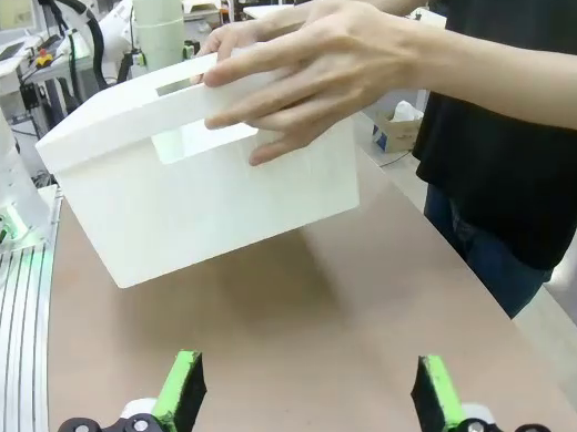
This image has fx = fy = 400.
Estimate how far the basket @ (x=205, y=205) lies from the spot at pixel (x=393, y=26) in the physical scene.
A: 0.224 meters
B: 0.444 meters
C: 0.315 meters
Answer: A: 0.224 meters
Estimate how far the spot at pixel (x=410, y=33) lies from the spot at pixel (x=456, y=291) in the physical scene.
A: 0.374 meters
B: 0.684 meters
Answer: A: 0.374 meters
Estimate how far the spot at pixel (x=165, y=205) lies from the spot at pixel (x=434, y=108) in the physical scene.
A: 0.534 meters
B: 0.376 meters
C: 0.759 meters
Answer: A: 0.534 meters
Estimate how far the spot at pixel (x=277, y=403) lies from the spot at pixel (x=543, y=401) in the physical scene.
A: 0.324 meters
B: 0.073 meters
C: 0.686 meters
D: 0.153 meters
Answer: A: 0.324 meters
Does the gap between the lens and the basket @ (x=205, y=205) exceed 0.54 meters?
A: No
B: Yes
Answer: A: No
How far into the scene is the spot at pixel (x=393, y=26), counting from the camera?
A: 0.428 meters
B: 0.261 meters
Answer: B: 0.261 meters
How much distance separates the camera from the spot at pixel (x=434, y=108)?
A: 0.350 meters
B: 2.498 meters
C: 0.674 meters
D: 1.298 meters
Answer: C: 0.674 meters
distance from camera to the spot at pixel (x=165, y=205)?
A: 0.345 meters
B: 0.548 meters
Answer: A: 0.345 meters
